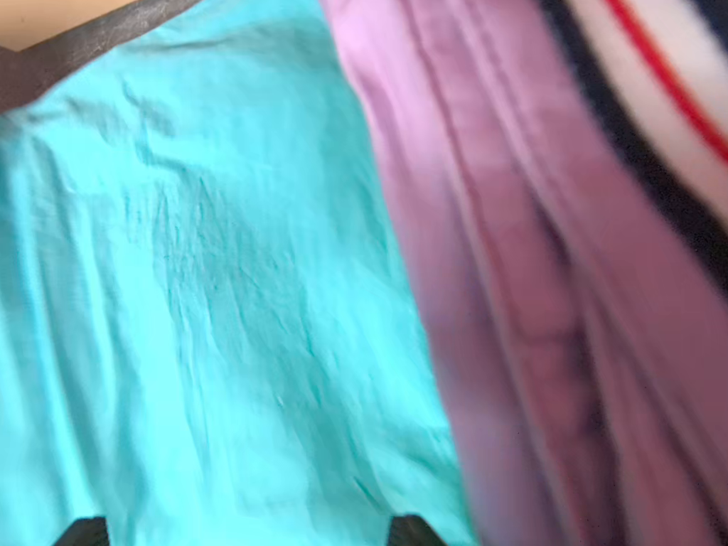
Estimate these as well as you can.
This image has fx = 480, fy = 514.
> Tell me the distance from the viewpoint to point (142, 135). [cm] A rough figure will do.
19
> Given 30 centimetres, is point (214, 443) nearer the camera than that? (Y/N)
Y.
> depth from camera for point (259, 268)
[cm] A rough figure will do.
17
